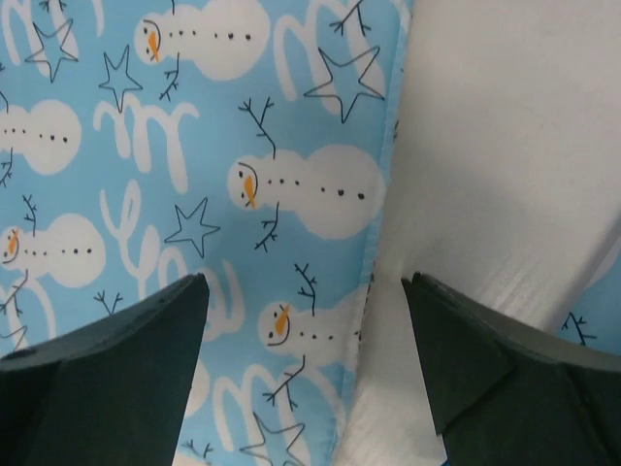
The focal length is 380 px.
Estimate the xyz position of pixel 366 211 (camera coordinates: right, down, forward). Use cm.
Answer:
(1.9, -0.9, 13.9)

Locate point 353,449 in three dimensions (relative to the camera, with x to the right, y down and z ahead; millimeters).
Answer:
(17, 91, 159)

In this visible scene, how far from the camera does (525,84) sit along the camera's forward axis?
0.138 metres

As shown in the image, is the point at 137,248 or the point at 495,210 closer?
the point at 495,210

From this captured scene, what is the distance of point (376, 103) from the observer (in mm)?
136

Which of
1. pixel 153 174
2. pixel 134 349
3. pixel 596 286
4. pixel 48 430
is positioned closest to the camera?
pixel 48 430

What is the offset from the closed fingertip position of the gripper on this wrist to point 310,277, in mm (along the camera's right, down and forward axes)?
(0, -2, -5)

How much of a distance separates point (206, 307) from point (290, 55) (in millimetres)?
101

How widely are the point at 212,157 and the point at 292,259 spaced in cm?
5.3

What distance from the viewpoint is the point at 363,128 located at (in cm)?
13.7

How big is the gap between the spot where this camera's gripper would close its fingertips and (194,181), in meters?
0.063

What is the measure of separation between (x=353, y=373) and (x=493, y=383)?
0.070m

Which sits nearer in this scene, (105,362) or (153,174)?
(105,362)

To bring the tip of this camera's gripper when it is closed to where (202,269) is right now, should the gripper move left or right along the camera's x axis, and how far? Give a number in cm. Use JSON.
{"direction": "left", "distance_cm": 4.5}

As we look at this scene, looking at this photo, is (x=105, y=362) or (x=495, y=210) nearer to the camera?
(x=105, y=362)

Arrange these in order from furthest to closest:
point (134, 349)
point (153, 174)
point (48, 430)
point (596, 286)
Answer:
point (153, 174)
point (596, 286)
point (134, 349)
point (48, 430)

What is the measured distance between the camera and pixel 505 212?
14.2 cm

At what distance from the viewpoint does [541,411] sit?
0.065 metres

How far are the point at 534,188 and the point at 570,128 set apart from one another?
0.024m

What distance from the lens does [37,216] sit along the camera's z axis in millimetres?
176

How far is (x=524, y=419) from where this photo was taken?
7.1cm

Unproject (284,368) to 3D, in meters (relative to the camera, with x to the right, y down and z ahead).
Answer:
(-0.011, 0.052, 0.149)

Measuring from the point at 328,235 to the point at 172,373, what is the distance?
0.070 meters

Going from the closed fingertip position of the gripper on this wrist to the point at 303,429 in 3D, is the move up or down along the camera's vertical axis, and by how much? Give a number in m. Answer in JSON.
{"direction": "down", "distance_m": 0.059}

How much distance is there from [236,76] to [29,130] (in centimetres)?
10.8

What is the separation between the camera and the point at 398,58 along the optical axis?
13.5 cm

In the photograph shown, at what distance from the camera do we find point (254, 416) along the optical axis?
153mm
